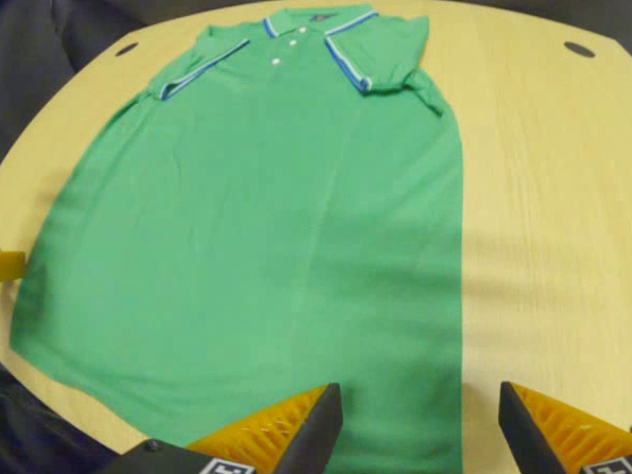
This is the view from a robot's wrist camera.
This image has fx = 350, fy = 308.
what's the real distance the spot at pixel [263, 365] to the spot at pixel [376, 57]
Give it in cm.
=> 35.4
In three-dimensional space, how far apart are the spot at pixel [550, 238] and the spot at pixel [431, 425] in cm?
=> 16.4
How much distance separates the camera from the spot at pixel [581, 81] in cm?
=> 29.4
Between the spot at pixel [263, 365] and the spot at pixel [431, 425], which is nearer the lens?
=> spot at pixel [431, 425]
